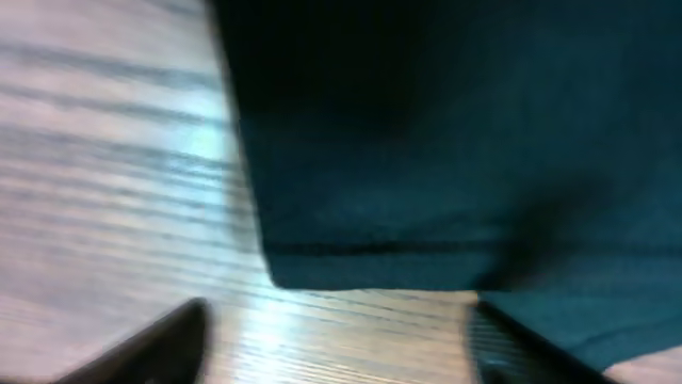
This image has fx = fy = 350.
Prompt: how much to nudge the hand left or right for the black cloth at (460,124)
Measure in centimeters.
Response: 2.7 centimeters to the right

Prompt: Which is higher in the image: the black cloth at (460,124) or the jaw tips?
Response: the black cloth at (460,124)

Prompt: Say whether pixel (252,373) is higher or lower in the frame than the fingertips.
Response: lower

